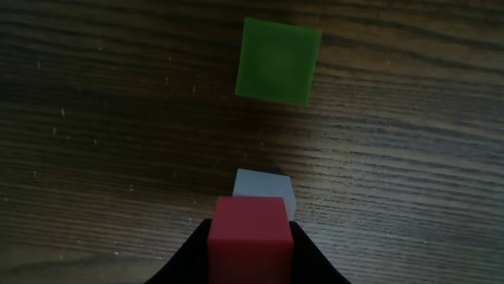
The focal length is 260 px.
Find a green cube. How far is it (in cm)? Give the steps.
Position in the image: (279, 44)
Endpoints: (271, 99), (283, 25)
Span in the image = √((283 − 271)² + (99 − 25)²) = 75 px
Real span ≈ 2.5 cm
Depth = focal length × real span ÷ span in the image = 260 × 2.5 ÷ 75 = 8.7 cm
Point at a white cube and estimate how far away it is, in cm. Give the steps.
Position in the image: (256, 184)
Endpoints: (234, 186), (295, 199)
Span in the image = √((295 − 234)² + (199 − 186)²) = 62 px
Real span ≈ 2.8 cm
Depth = focal length × real span ÷ span in the image = 260 × 2.8 ÷ 62 = 11.7 cm
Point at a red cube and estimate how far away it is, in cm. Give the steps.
Position in the image: (250, 241)
Endpoints: (207, 240), (292, 240)
Span in the image = 292 − 207 = 85 px
Real span ≈ 2.6 cm
Depth = focal length × real span ÷ span in the image = 260 × 2.6 ÷ 85 = 8.0 cm
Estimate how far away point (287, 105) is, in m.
0.117
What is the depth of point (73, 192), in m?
0.132
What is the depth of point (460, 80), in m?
0.111
